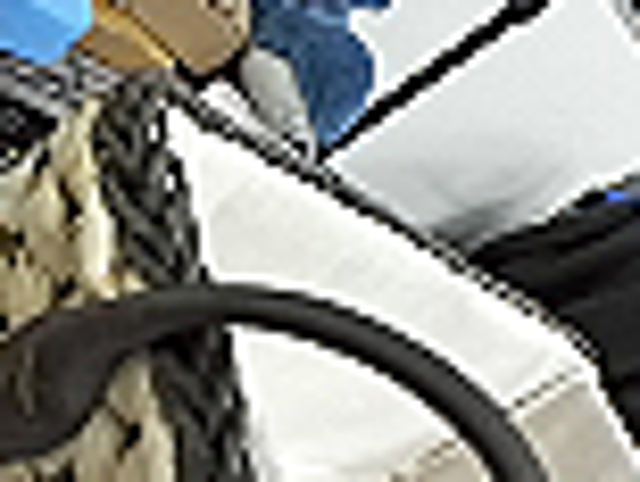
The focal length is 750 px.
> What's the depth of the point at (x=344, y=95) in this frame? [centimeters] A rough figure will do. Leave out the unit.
91
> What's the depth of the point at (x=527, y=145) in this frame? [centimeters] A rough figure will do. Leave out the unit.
179
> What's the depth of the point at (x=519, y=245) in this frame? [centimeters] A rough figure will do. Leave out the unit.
181
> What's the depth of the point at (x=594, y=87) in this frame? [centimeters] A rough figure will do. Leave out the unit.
164
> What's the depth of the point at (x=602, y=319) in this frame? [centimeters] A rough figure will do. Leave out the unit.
156
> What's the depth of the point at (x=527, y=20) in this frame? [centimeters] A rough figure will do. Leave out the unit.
88
